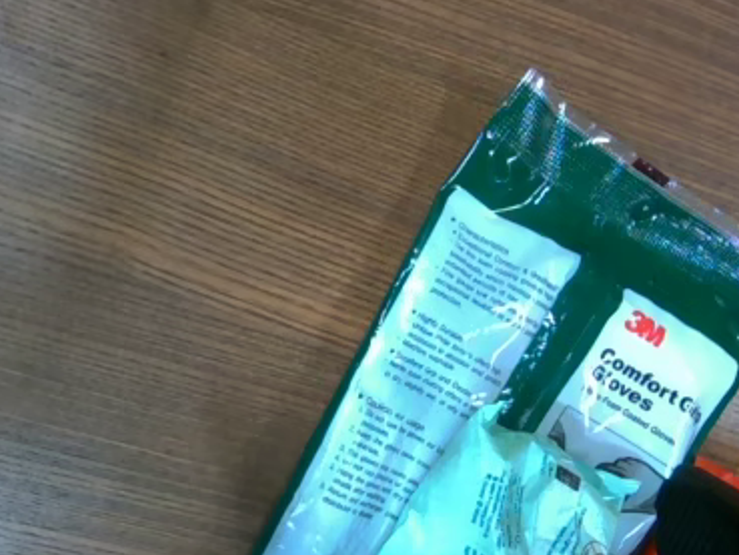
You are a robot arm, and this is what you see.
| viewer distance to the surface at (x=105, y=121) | 8 inches |
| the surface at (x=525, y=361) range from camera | 9 inches |
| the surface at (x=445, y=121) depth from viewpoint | 9 inches |
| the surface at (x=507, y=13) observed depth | 10 inches |
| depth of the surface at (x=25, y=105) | 8 inches |
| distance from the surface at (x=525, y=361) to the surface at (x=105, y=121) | 7 inches |
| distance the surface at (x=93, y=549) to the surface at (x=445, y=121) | 8 inches |
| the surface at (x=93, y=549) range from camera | 9 inches |
